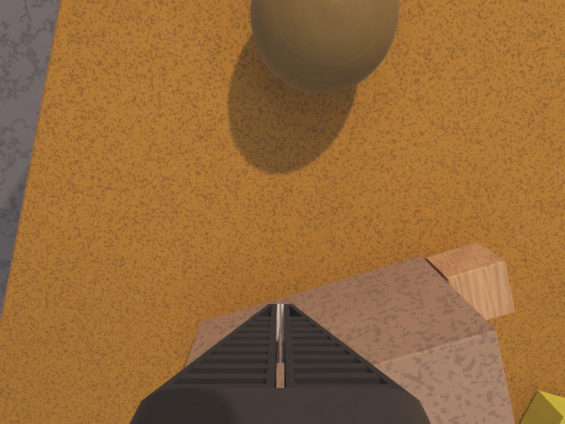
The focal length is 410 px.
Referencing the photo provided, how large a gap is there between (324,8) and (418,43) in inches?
3.52

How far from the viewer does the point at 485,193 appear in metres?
0.24

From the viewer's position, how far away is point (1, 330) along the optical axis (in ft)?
0.84

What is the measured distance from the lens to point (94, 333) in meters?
0.26

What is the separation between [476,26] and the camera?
0.726ft

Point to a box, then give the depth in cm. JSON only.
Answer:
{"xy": [403, 338], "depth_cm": 18.1}

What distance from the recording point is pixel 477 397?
0.573 feet

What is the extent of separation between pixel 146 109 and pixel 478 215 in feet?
0.67

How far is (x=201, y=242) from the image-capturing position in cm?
24.7

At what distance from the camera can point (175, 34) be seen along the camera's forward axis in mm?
218

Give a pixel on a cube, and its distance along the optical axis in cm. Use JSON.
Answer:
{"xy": [477, 278], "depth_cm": 22.2}

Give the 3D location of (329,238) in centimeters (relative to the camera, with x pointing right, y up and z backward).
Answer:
(2.9, -1.6, -24.8)

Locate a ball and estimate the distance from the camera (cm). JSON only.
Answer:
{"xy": [323, 40], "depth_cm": 16.2}

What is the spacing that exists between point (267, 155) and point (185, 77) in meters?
0.06

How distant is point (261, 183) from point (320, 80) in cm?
7.9

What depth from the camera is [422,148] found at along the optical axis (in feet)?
0.78

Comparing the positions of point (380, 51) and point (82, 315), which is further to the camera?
point (82, 315)

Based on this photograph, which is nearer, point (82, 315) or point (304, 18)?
point (304, 18)

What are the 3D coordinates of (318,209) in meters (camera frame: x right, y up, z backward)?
(0.021, 0.001, -0.244)

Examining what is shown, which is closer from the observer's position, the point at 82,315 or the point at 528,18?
the point at 528,18
